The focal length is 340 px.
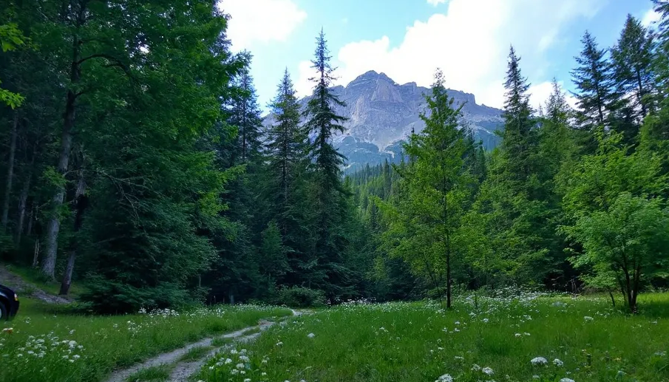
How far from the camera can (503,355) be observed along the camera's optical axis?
5794 millimetres

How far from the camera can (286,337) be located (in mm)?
8360

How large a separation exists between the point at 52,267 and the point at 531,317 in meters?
21.7

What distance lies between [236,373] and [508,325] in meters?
6.70

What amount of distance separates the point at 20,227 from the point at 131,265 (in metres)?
20.1

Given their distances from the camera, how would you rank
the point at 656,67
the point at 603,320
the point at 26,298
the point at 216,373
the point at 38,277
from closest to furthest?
the point at 216,373 < the point at 603,320 < the point at 26,298 < the point at 38,277 < the point at 656,67

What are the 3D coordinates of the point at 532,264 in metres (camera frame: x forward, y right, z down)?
(27.04, 15.74, 6.02)

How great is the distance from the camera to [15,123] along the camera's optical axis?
26.1 metres

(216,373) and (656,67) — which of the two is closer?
(216,373)

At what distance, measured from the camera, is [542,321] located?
27.7 feet

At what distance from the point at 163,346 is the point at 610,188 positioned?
14.2 m

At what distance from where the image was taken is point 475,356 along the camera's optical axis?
5.56m

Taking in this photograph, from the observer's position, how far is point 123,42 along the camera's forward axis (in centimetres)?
1494

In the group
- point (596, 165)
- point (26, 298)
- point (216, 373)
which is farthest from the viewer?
point (26, 298)

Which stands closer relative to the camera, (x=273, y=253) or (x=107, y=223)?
(x=107, y=223)

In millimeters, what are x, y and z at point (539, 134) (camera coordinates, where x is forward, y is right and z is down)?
(34389, 19898, -5289)

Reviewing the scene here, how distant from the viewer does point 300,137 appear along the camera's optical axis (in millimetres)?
35260

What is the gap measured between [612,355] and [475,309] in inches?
265

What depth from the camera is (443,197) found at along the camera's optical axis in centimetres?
1291

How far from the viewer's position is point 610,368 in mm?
4524

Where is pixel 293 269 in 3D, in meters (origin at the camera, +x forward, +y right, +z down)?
(31.92, -3.85, 7.57)

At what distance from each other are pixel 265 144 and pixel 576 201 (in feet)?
97.2

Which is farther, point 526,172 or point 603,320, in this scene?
point 526,172
